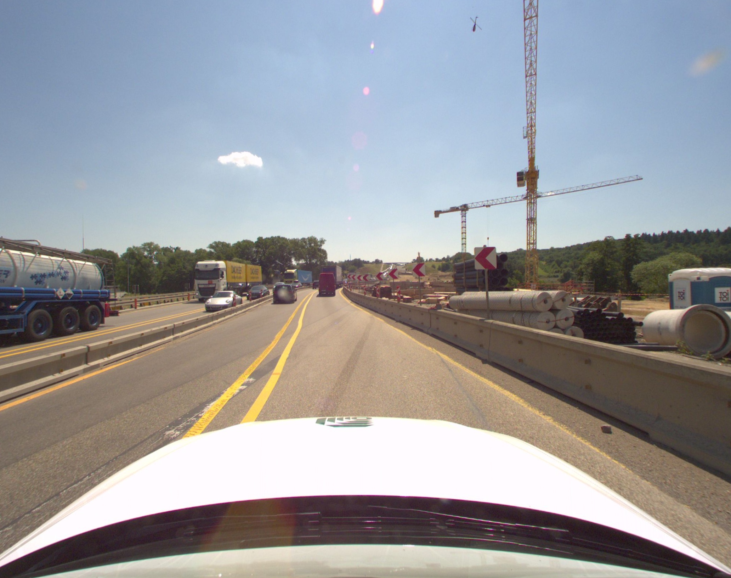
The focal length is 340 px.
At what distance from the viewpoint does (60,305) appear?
13208 mm

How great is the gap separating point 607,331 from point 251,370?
319 inches

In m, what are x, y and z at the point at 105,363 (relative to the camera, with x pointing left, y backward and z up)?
(5.43, -6.76, -1.53)

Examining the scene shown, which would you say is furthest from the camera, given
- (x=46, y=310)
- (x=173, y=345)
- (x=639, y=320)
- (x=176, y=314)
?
(x=176, y=314)

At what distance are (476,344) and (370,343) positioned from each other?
2.72m

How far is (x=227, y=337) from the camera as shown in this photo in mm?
10727

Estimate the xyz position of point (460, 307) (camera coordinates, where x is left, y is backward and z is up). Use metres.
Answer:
(-3.06, -11.52, -0.58)

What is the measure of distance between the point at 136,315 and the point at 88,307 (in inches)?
265

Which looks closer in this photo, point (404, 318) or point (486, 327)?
point (486, 327)

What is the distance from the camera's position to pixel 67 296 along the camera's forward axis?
11.5 metres

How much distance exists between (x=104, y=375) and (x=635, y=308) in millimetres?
34452

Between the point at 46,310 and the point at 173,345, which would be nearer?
the point at 173,345

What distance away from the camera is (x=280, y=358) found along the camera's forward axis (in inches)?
289

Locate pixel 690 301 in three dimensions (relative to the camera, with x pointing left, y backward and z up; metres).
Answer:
(-9.69, -11.11, -0.36)

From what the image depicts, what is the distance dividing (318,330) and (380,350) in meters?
4.37

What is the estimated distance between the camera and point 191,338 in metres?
10.6

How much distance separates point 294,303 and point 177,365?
2164 cm

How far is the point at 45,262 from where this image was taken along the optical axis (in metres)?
11.0

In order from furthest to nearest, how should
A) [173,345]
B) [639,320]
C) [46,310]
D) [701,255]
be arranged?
1. [701,255]
2. [46,310]
3. [173,345]
4. [639,320]

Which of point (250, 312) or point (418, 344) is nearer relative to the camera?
point (418, 344)

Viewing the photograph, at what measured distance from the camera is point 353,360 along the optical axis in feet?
23.4

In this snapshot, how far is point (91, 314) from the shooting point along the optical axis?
1270 centimetres

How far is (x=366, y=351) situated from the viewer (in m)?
8.15
